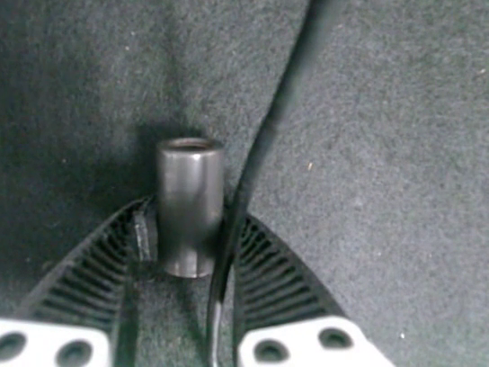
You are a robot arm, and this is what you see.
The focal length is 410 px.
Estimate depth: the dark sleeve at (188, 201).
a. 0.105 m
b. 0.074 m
a
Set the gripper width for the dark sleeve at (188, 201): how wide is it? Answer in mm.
17 mm
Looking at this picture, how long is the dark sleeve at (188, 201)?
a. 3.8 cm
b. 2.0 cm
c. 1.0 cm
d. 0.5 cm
a
